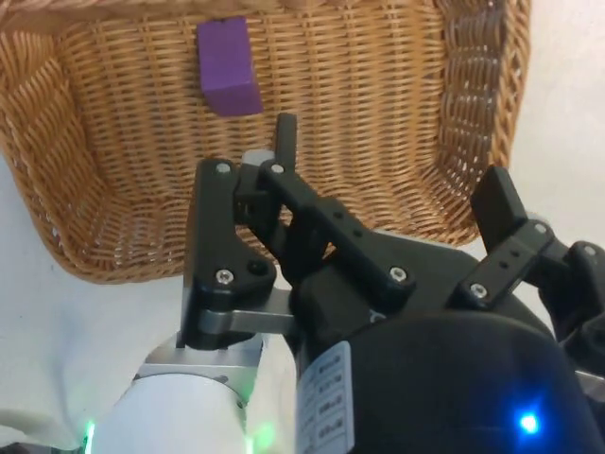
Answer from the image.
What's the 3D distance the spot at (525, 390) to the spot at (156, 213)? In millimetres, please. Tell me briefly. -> My estimate is 353 mm.
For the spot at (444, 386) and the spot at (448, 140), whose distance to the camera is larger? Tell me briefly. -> Probably the spot at (448, 140).
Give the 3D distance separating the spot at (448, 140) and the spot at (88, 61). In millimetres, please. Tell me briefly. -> They're about 245 mm apart.
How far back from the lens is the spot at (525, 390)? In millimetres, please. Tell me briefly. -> I'd say 108 mm.
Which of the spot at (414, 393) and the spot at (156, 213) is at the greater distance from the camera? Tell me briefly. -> The spot at (156, 213).
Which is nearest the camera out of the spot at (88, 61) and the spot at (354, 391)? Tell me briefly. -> Pretty sure it's the spot at (354, 391).
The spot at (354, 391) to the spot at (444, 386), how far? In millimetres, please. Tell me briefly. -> I get 16 mm.
